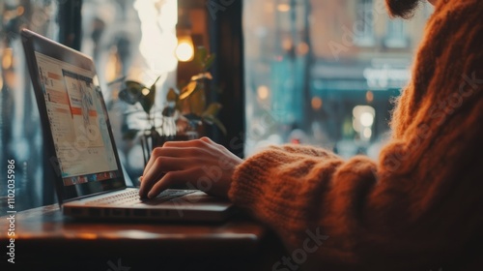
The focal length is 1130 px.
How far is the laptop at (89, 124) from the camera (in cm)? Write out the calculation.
Edges: (21, 30), (206, 222)
Physical size ≈ 33.2 cm
Apparent size = sqrt((206 - 21)^2 + (222 - 30)^2) = 267 px
Distance from the camera = focal length * physical size / apparent size = 1130 * 33.2 / 267 = 140.5 cm
